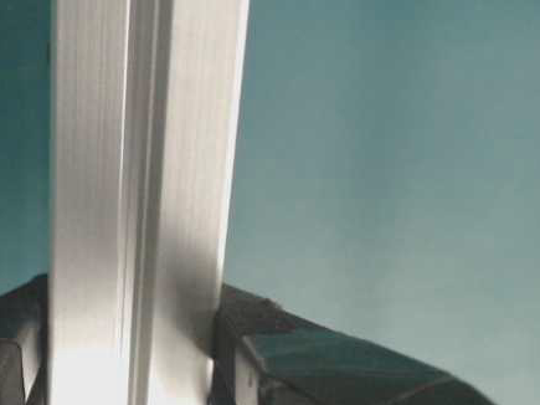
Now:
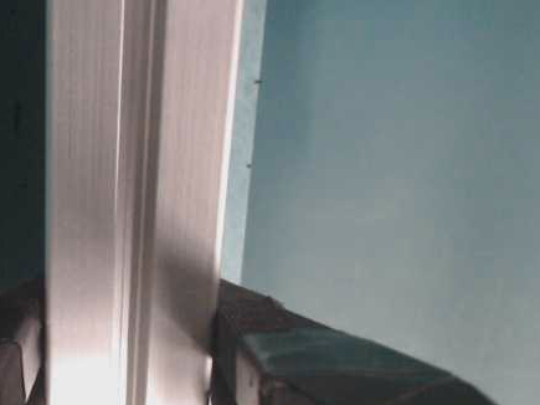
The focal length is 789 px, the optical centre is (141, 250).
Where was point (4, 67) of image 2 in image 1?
hidden
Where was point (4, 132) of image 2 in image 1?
hidden
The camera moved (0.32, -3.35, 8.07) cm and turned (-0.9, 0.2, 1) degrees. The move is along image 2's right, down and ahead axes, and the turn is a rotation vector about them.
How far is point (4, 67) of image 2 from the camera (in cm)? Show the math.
Same point in image 1: hidden, so can't triangulate
Estimated depth ≈ 18.1 cm
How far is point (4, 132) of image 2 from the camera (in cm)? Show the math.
Same point in image 1: hidden, so can't triangulate
Estimated depth ≈ 18.5 cm
